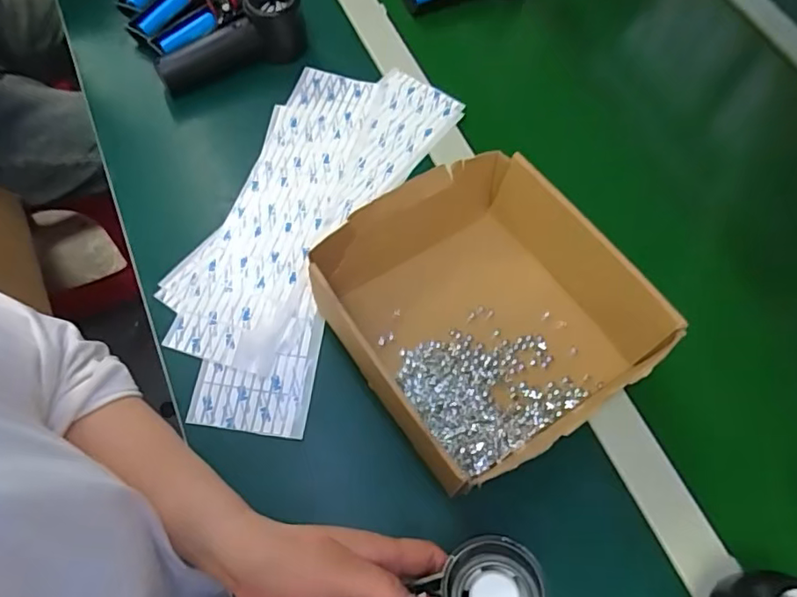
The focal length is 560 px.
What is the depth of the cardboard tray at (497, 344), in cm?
45.5
